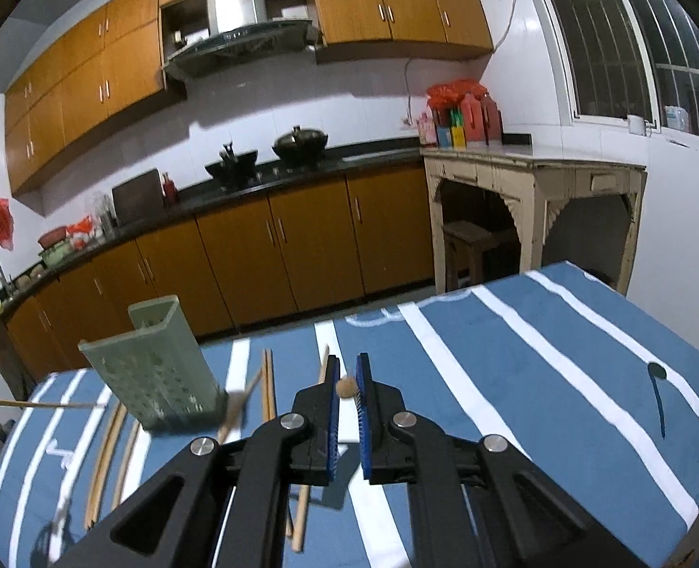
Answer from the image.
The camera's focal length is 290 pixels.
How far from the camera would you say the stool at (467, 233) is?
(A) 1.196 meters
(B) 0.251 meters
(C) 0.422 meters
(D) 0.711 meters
A
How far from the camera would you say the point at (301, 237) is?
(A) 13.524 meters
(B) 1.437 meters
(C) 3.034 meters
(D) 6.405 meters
B
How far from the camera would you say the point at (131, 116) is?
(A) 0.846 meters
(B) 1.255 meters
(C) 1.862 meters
B
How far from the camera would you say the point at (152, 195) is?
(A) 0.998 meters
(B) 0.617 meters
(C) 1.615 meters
C
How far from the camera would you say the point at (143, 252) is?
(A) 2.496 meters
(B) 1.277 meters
B
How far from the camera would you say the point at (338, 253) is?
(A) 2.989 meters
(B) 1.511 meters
B
